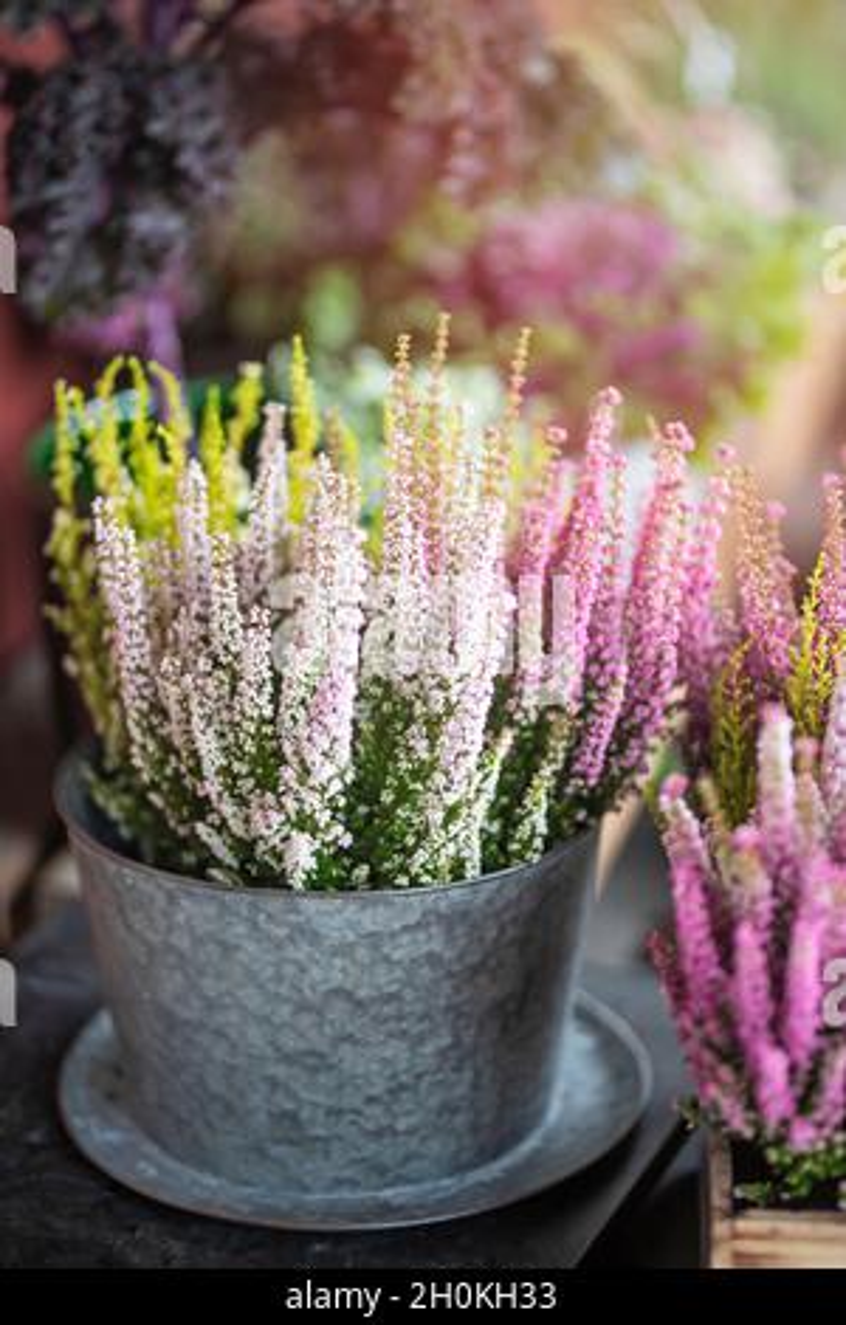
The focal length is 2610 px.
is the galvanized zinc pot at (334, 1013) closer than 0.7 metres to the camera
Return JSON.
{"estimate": false}
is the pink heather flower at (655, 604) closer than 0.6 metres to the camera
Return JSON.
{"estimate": false}
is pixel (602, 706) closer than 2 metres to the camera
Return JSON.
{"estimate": true}
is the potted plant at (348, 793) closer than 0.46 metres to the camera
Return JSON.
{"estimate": false}
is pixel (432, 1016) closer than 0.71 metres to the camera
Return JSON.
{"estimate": false}
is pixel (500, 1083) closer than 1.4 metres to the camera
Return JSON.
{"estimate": true}
